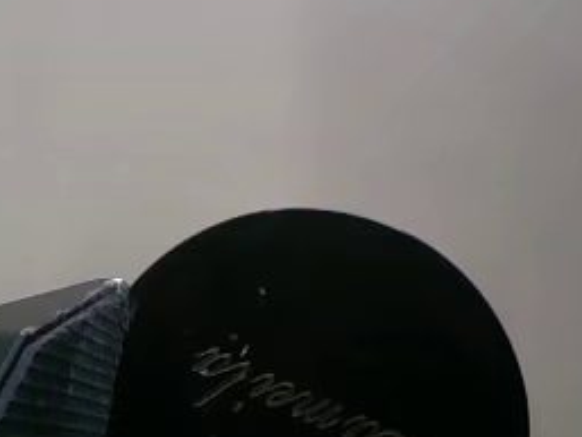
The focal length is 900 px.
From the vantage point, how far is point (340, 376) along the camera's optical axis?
0.327 ft

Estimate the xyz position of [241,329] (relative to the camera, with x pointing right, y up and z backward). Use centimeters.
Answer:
(-0.6, -1.3, -10.3)

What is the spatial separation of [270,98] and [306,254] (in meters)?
0.051

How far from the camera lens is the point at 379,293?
10.5 centimetres

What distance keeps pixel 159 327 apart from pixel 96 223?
40 mm

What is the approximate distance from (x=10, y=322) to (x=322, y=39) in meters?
0.092

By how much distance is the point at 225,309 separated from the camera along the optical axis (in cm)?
10.5

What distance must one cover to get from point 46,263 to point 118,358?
0.039 m

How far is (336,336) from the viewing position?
0.334 ft

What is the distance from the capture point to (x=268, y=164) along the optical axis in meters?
0.146

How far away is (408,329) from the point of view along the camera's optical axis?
0.102 metres

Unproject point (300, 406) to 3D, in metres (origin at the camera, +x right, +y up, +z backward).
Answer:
(0.001, -0.021, -0.099)

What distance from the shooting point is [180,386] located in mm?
101

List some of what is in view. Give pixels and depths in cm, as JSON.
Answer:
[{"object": "black compact", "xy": [306, 433], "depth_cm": 9.7}]

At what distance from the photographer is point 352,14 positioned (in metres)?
0.160
